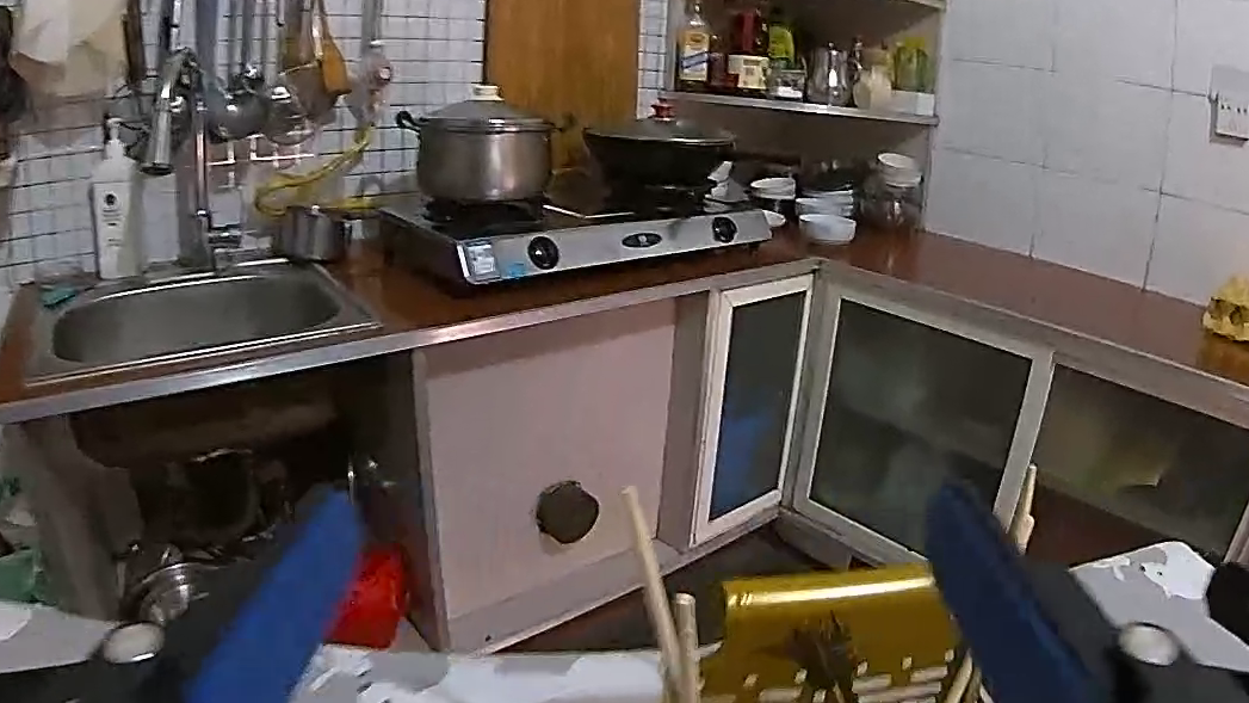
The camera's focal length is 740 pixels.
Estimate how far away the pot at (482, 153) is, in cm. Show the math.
True span ≈ 24.8 cm
Opposite edges: (416, 171), (552, 126)
Apparent span = sqrt((552 - 416)^2 + (171 - 126)^2) = 143 px
Depth = focal length * true span / apparent span = 740 * 24.8 / 143 = 128.3 cm
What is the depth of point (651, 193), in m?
1.47
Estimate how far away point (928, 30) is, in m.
1.83
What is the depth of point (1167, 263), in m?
1.44
